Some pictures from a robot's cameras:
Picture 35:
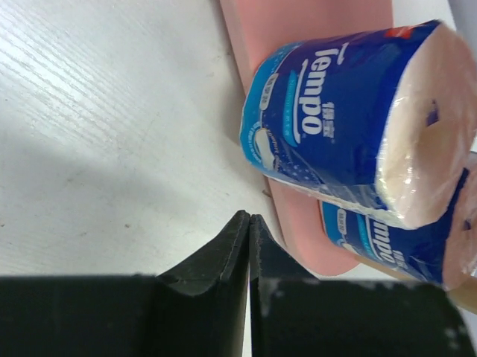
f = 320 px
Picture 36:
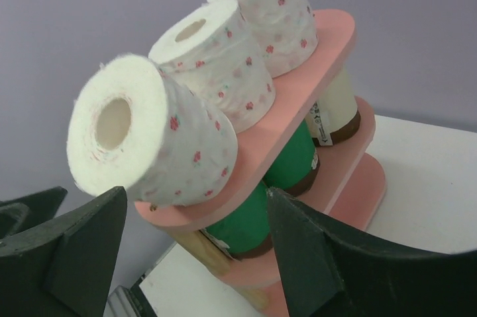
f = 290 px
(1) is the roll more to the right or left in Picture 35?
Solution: right
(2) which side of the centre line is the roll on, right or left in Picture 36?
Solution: left
